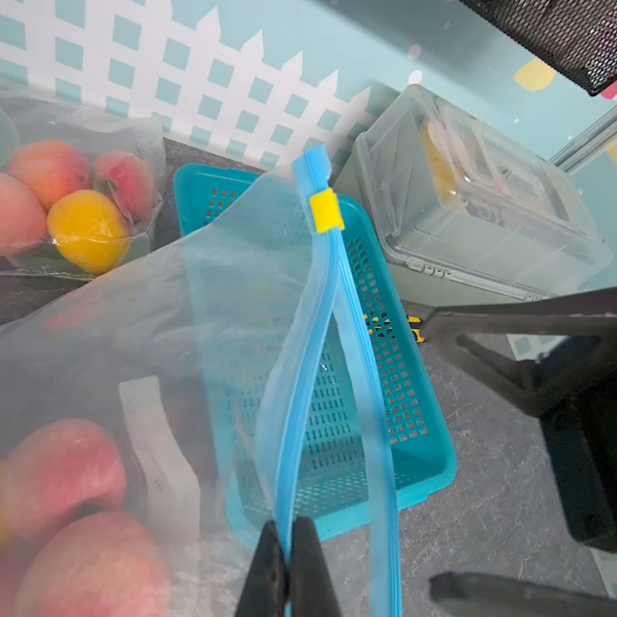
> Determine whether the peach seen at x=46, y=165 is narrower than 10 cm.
Yes.
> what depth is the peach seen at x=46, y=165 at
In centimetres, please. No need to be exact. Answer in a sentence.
Relative to the camera, the peach seen at x=46, y=165 sits at a depth of 37 cm.
